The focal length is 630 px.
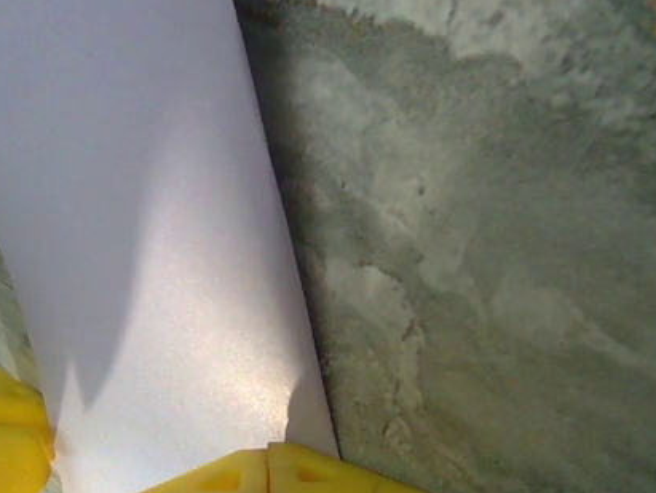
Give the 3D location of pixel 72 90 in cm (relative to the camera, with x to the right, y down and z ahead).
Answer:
(-4.4, -2.7, 10.3)

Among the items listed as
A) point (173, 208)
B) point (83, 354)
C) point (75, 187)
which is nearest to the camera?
point (173, 208)

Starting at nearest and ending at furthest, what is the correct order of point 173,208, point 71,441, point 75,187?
point 173,208 < point 75,187 < point 71,441

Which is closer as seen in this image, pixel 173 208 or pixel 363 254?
pixel 363 254

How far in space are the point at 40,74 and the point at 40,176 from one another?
0.023 m

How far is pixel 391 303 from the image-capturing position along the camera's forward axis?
7.0 cm

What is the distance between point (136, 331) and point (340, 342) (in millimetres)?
51

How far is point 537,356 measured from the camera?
6.0 centimetres

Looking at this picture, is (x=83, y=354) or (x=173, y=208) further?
(x=83, y=354)

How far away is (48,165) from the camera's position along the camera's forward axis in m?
0.118

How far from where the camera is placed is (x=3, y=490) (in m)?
0.138

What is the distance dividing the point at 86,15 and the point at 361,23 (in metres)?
0.052

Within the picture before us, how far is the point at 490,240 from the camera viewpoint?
60 mm

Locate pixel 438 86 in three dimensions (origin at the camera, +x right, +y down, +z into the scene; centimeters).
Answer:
(1.0, -1.5, 5.9)

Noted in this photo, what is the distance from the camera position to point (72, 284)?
0.128m

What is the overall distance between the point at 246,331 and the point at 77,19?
0.056m

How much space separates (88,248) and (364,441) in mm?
67

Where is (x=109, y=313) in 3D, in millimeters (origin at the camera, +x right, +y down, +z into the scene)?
(-43, 13, 119)

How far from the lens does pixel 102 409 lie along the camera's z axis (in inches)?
5.34

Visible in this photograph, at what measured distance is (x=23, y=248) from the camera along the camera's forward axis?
0.462ft

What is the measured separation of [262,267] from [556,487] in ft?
0.138

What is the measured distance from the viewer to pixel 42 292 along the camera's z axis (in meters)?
0.140

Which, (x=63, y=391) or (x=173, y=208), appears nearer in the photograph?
(x=173, y=208)
